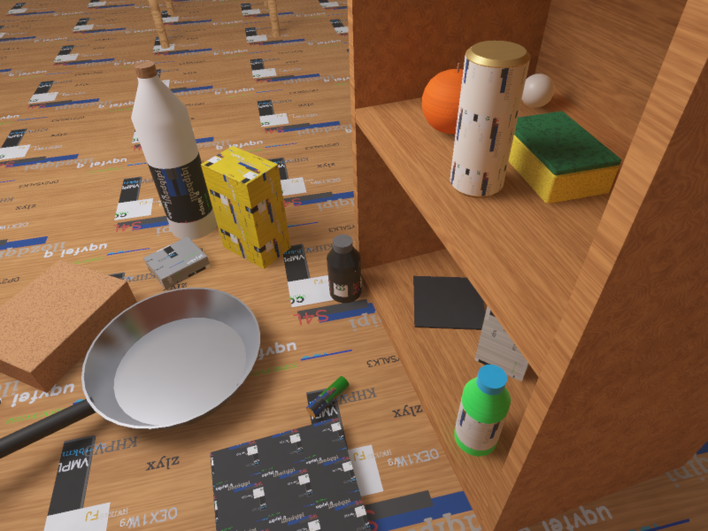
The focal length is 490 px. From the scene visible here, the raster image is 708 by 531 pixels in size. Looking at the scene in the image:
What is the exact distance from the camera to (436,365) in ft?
2.255

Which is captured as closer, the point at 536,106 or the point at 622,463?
the point at 622,463

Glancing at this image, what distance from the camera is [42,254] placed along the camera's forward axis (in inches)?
35.92

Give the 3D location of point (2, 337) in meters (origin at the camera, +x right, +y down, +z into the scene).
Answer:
(-0.501, 0.103, 0.704)

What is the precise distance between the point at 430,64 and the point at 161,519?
25.03 inches

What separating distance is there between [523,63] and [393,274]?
18.27 inches

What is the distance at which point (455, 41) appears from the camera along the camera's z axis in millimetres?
620

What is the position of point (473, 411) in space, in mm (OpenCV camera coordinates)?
(129, 158, 536)

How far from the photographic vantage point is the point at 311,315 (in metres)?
0.785

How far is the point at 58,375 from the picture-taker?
0.704m

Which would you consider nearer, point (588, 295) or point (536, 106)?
point (588, 295)

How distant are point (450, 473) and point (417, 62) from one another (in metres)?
0.508

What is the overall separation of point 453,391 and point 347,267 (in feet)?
0.777

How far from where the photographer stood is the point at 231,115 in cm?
130.4

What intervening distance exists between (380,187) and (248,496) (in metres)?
0.445

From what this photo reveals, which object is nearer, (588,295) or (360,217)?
(588,295)

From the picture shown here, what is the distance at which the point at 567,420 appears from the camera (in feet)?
1.244

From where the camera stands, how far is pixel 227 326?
2.521ft

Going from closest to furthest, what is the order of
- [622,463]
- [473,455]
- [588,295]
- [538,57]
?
[588,295] < [622,463] < [473,455] < [538,57]

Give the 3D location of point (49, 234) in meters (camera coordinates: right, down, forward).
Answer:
(-0.588, -0.059, 0.954)

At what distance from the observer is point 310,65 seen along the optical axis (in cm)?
154.2

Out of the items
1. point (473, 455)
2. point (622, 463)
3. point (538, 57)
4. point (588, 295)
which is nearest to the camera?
point (588, 295)

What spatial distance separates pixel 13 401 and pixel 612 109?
0.862 m
